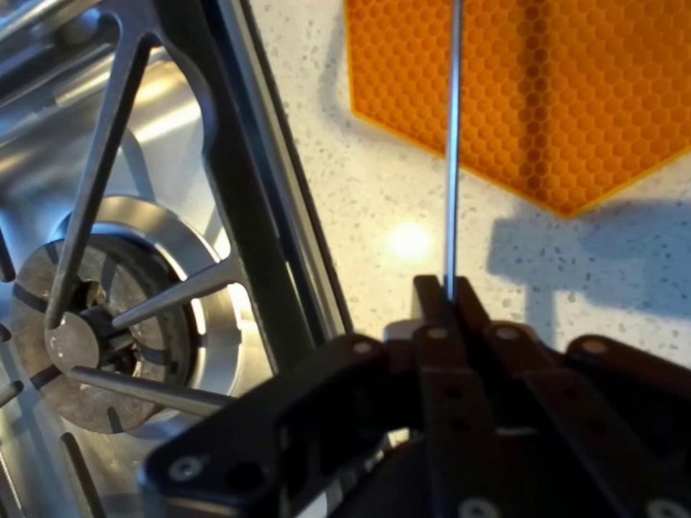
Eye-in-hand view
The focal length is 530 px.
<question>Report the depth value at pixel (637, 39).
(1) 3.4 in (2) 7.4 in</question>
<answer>2</answer>
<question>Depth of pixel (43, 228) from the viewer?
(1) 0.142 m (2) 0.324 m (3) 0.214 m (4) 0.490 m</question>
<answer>2</answer>
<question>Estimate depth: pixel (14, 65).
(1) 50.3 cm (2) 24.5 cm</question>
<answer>2</answer>
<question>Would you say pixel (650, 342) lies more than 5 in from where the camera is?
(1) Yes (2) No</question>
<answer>1</answer>
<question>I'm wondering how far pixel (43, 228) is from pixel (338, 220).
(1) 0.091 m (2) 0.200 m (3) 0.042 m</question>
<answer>2</answer>
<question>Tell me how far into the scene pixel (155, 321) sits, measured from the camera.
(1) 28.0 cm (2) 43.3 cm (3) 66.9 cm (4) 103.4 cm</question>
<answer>1</answer>
